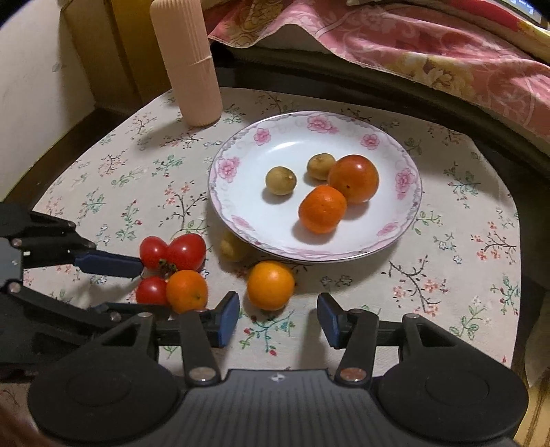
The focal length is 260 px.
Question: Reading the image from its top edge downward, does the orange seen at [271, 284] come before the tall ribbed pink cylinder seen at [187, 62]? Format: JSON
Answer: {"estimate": "no"}

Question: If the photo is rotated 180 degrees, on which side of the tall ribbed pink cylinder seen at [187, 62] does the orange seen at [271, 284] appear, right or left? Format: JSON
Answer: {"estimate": "left"}

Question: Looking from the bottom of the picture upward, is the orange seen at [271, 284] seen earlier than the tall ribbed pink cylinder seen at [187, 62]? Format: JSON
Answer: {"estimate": "yes"}

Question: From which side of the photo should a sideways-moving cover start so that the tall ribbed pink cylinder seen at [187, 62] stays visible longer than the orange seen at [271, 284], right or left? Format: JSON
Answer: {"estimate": "right"}

